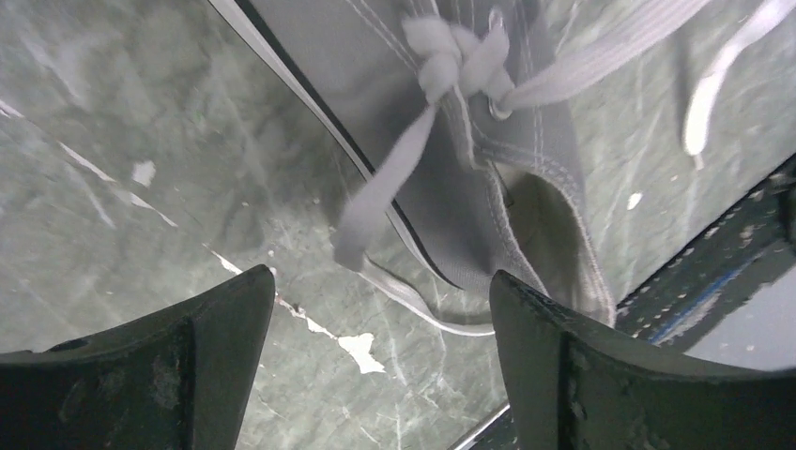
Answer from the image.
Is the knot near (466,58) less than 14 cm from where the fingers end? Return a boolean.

True

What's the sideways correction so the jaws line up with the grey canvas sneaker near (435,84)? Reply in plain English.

My estimate is 1.5 cm right.

